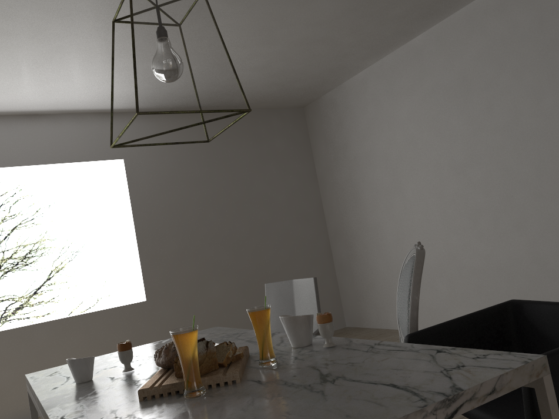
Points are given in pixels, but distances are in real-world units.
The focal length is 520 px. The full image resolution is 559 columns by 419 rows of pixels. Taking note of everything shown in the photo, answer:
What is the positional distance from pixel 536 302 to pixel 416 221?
2807mm

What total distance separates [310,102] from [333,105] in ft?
1.23

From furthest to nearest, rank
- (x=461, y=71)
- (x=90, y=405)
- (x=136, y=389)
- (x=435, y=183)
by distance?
(x=435, y=183) → (x=461, y=71) → (x=136, y=389) → (x=90, y=405)

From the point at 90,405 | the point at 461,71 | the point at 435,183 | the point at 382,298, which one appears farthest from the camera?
the point at 382,298

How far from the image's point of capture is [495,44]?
11.7 ft

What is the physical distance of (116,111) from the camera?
4.61 m

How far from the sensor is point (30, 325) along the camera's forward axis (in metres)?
4.03

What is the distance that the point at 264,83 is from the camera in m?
4.60

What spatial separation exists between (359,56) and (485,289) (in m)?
2.12

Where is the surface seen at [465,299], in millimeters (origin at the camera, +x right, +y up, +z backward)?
(1441, -697, -4059)

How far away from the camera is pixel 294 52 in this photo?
4.00m

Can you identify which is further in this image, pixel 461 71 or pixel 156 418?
pixel 461 71

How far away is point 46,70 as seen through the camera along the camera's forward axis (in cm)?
349

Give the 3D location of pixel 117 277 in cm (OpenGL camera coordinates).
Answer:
(-149, -63, -480)

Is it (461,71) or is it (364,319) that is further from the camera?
(364,319)

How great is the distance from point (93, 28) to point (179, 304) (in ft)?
8.14

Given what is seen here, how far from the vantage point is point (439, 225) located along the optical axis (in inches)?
165

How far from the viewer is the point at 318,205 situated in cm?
552

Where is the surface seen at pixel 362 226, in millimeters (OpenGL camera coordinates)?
(798, -164, -5028)

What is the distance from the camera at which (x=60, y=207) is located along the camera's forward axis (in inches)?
183

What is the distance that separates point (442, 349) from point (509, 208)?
105 inches

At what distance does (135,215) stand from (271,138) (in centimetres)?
163

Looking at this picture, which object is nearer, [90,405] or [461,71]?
[90,405]
